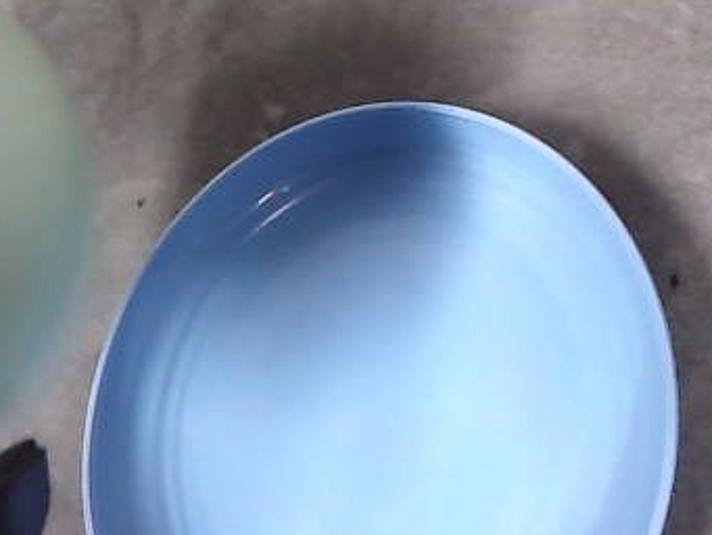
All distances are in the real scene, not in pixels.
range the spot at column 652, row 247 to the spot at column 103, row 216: 228 mm
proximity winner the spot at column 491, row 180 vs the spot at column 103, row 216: the spot at column 491, row 180
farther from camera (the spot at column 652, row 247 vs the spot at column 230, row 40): the spot at column 230, row 40
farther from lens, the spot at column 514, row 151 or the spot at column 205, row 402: the spot at column 205, row 402
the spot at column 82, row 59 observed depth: 433 mm
